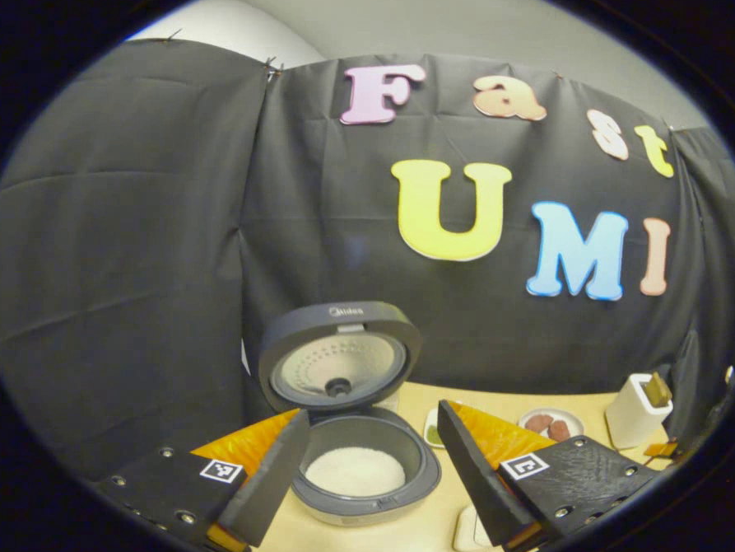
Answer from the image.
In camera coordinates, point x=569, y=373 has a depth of 27.0 inches.
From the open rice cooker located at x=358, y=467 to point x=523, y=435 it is 19.0 inches.
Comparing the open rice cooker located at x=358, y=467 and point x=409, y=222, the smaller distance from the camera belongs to the open rice cooker located at x=358, y=467.
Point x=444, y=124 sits 28.4 inches from the camera.
